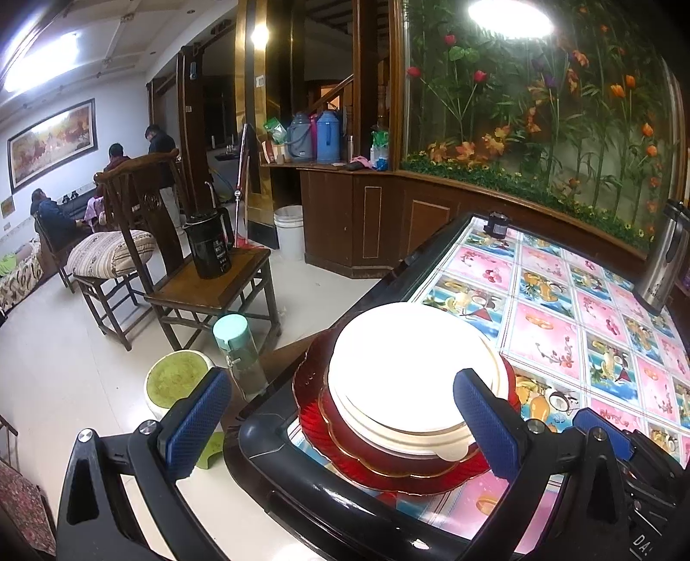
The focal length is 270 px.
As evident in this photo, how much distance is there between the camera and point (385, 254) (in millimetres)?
1725

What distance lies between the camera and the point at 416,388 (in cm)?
18.1

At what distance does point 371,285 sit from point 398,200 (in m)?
0.573

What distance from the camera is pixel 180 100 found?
226.8cm

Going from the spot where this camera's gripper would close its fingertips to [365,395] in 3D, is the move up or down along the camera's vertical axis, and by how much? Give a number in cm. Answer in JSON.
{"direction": "down", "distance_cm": 3.7}

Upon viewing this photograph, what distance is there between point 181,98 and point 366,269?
10.640 feet

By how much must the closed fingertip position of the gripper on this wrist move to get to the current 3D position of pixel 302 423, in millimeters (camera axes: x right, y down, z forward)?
(-29, 62, 49)

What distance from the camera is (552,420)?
20.0 cm

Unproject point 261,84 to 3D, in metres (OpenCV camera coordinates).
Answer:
(-0.600, -1.556, 1.479)

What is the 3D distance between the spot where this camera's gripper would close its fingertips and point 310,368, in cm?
11.5

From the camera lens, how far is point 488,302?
0.378 m

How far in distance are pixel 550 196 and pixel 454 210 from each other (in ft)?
1.902

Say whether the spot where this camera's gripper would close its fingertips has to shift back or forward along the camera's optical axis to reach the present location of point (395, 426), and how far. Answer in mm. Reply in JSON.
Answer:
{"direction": "forward", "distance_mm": 26}

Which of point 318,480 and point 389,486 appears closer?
point 389,486

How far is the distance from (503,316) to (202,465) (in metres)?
1.016

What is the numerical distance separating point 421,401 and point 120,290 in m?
2.250

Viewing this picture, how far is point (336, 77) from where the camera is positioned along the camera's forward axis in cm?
164.9

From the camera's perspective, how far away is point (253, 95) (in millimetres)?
1572

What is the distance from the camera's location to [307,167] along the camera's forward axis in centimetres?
153.6

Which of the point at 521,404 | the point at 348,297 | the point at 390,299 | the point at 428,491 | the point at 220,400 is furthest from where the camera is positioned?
the point at 348,297

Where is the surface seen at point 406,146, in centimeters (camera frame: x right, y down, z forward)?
(38.1, -85.6, 136.8)

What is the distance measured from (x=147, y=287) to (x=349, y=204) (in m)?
1.176

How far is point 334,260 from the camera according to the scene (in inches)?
71.47

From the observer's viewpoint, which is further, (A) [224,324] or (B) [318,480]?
(A) [224,324]

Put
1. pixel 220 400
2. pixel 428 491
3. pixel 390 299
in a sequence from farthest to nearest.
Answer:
pixel 390 299 → pixel 428 491 → pixel 220 400

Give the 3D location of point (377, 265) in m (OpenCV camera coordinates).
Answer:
(0.235, -0.184, 1.775)

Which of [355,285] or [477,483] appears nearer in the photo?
[477,483]
